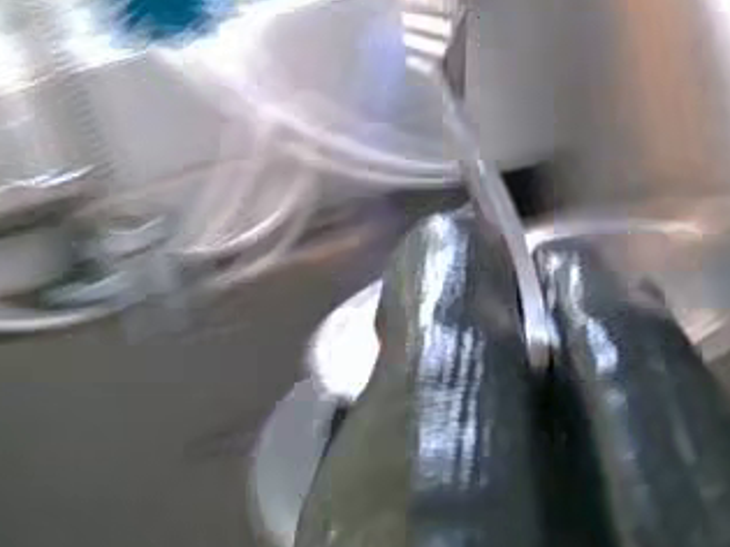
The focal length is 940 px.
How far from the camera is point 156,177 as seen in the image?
1.848ft

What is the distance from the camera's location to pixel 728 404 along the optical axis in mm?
67

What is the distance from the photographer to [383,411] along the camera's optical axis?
0.211ft

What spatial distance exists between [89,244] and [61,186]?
0.038m

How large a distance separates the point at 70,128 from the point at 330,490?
53.1 centimetres

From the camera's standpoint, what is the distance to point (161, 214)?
0.566 m

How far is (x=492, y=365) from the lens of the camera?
0.068m

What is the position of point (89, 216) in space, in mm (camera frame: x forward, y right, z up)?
(564, -166, 35)

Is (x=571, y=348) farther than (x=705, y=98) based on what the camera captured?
No

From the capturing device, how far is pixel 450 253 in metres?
0.084

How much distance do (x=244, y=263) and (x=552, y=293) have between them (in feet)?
1.475

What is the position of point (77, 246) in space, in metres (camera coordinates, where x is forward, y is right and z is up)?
(0.562, -0.173, 0.016)

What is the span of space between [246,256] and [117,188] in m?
0.101

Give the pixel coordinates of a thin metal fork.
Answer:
(464, 130)

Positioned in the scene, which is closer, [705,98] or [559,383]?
[559,383]

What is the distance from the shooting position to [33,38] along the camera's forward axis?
54.5 cm

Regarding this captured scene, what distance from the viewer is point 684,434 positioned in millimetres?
62

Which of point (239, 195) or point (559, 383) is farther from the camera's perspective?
point (239, 195)
